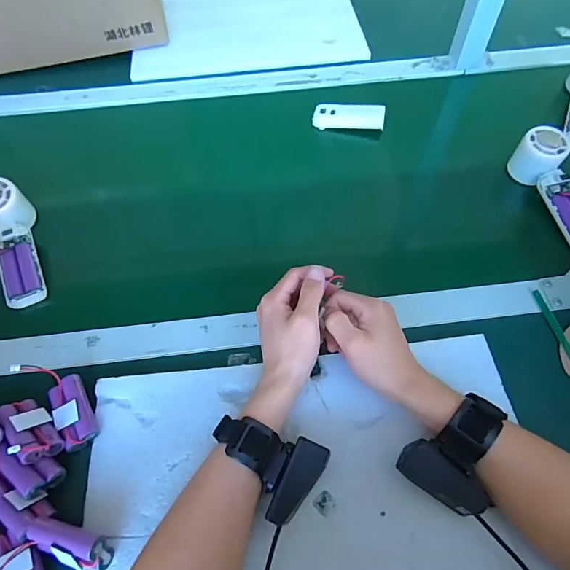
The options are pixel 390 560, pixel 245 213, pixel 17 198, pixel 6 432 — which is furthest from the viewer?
pixel 245 213

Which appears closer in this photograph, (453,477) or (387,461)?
(453,477)

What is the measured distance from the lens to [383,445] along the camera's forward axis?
383 millimetres

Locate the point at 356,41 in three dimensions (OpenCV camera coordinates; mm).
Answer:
(122, -414, 707)

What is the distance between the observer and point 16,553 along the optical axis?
1.079ft

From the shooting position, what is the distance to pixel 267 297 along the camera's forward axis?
1.261 feet

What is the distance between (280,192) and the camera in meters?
0.67

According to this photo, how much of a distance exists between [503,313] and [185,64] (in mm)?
642

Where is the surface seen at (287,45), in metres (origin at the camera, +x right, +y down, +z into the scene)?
(0.004, -0.419, 0.727)

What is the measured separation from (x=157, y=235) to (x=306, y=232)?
0.24 meters

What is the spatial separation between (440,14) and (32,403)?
2.925 ft

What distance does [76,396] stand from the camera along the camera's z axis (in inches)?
15.60

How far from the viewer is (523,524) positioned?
32.0 cm

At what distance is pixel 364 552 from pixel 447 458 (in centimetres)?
10.5

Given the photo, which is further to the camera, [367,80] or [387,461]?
[367,80]

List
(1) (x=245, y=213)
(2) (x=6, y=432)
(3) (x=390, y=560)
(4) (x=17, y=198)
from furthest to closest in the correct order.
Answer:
(1) (x=245, y=213)
(4) (x=17, y=198)
(2) (x=6, y=432)
(3) (x=390, y=560)

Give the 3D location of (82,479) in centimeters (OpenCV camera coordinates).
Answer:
(-18.8, 18.1, 37.2)

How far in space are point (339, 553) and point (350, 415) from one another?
11.6 centimetres

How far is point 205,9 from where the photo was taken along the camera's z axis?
0.80 m

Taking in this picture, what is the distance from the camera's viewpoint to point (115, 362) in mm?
431

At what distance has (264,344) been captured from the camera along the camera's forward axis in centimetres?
38.3

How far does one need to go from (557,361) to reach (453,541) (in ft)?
0.72

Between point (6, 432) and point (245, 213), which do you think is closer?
point (6, 432)
